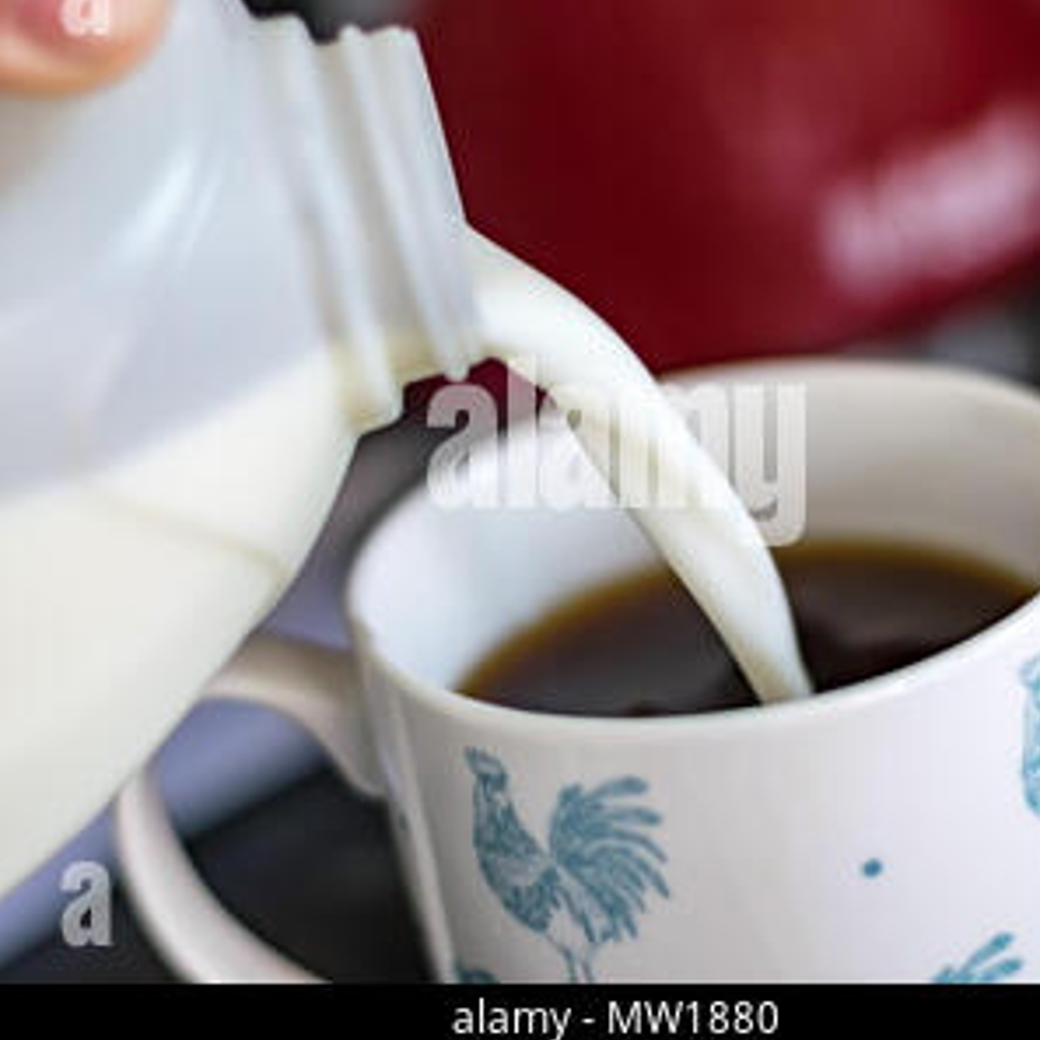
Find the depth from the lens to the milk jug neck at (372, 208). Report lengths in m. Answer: 0.325 m or so.
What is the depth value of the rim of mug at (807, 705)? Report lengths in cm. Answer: Depth: 34.9 cm.
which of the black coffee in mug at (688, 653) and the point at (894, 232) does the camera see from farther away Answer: the point at (894, 232)
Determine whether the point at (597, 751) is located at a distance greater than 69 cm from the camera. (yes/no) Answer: No.
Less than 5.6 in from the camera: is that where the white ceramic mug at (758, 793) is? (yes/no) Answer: No.
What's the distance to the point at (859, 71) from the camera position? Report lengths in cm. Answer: Around 52.6 cm.
